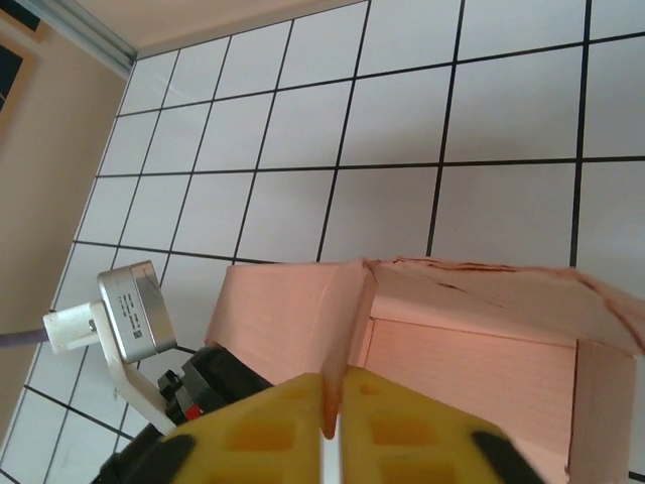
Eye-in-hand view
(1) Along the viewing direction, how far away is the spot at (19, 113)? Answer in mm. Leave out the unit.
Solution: 560
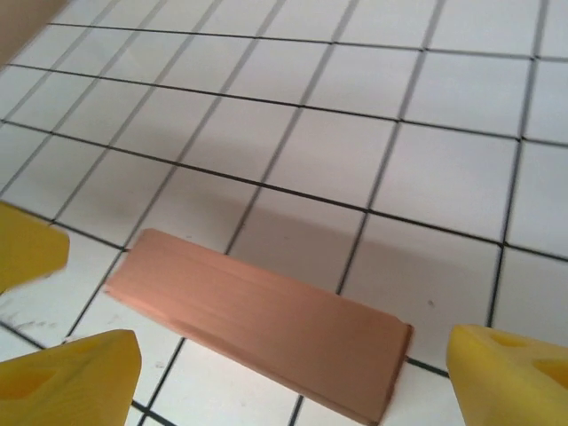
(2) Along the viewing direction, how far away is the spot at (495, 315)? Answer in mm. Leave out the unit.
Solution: 230
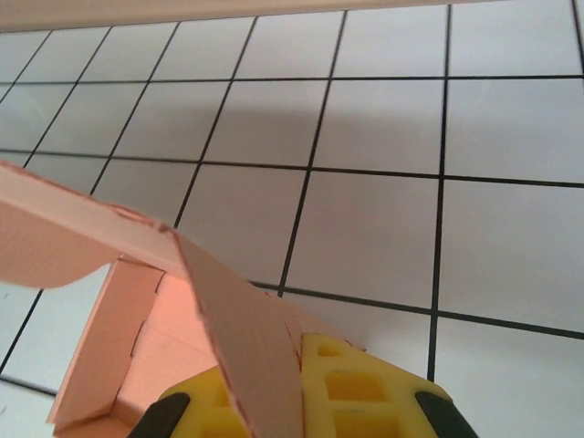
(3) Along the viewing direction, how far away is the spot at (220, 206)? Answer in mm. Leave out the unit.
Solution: 292
